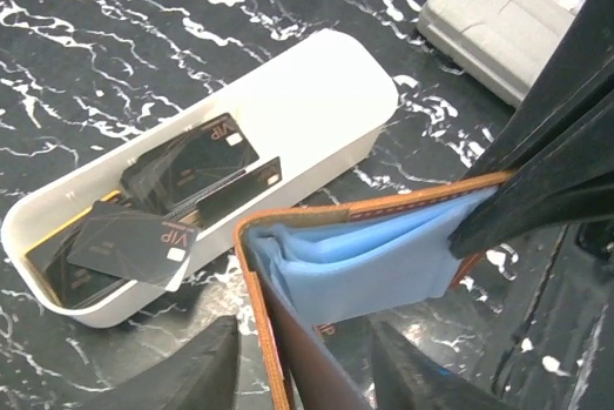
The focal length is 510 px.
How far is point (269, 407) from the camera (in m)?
0.435
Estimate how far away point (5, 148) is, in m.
0.464
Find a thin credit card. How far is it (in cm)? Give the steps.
Position in the image: (133, 247)
Opposite edges: (80, 230), (188, 261)
Apparent size = √((188 − 80)² + (261 − 230)²) = 112 px
Actual size ≈ 8.6 cm
Distance = focal length × actual size / apparent size = 510 × 8.6 / 112 = 39.2 cm
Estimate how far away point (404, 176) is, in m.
0.517
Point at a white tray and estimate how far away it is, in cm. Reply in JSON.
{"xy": [312, 103], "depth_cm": 46.3}
